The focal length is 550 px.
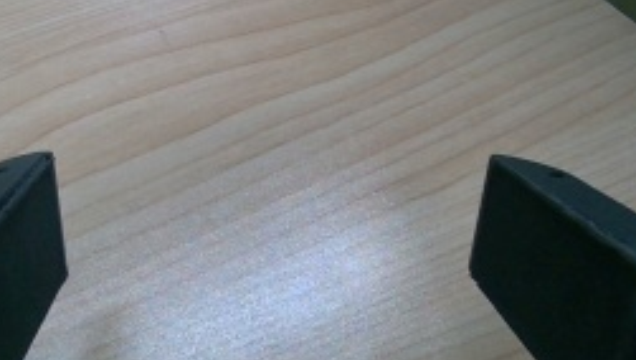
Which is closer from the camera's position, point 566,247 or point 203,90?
point 566,247

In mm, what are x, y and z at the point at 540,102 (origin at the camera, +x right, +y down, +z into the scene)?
(64, -22, 172)

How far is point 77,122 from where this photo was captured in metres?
0.145

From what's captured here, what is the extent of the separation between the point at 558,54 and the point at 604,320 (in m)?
0.123

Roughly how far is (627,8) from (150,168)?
0.534 feet

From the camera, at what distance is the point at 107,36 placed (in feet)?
0.538

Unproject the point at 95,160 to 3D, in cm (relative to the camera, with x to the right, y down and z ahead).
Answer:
(-5.9, -0.5, 13.9)

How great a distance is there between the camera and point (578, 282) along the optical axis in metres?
0.086

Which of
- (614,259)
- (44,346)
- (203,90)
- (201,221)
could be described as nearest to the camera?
(614,259)

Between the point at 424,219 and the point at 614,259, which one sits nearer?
the point at 614,259

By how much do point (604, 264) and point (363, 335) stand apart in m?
0.056

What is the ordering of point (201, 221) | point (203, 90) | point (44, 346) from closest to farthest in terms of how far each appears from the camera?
point (44, 346) < point (201, 221) < point (203, 90)

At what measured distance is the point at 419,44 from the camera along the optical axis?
179 millimetres

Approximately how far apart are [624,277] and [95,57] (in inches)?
5.62

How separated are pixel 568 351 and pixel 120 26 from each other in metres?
0.147

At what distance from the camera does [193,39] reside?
0.550 feet

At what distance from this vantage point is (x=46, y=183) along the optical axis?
3.49 inches

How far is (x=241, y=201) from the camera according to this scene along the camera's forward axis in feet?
0.454

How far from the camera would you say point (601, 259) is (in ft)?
0.268

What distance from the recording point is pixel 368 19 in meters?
0.182

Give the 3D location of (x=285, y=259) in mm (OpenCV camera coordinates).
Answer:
(-8, 19, 131)

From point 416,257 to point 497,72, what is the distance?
0.071m
